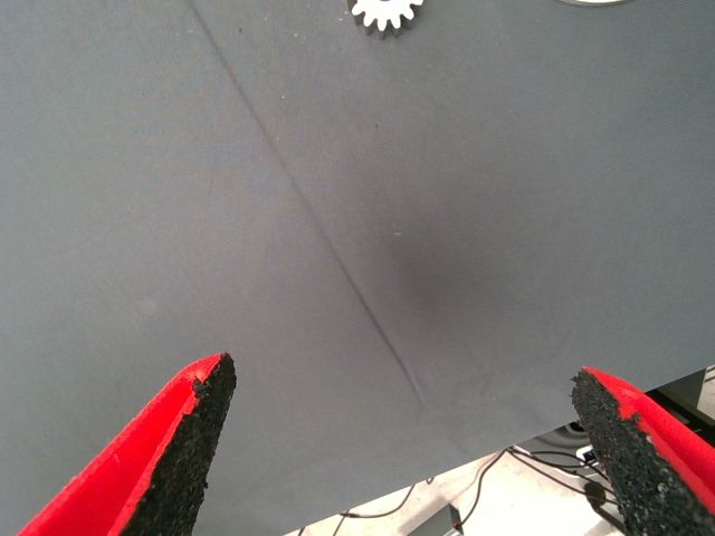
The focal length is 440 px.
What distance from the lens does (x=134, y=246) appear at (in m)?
0.288

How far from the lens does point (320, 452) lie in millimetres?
334

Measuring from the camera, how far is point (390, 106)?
0.851ft

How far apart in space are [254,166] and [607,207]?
0.736 ft

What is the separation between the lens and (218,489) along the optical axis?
0.348 meters

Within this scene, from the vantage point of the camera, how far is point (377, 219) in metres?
0.279

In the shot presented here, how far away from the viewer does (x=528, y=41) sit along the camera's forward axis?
0.812 ft

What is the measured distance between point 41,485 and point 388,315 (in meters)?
0.321

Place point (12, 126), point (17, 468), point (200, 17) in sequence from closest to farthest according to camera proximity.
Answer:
1. point (200, 17)
2. point (12, 126)
3. point (17, 468)

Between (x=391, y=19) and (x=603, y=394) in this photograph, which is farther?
(x=391, y=19)

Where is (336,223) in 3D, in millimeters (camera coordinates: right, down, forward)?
(-18, -31, 281)

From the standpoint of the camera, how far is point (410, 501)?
4.687 feet

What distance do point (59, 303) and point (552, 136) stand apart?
0.347 m

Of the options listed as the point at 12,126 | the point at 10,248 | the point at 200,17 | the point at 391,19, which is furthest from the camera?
the point at 10,248

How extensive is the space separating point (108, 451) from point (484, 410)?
0.293 metres

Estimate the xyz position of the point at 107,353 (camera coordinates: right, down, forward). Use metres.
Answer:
(-0.187, 0.059, 0.313)

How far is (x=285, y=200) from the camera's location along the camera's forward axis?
0.277m

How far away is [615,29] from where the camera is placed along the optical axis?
0.803 feet

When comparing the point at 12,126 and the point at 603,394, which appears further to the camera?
the point at 12,126

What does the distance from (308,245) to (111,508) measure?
0.230 metres

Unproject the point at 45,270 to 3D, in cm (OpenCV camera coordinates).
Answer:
(-22.0, -0.1, 29.5)

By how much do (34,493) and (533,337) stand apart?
41.8 centimetres

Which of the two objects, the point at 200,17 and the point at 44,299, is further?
the point at 44,299
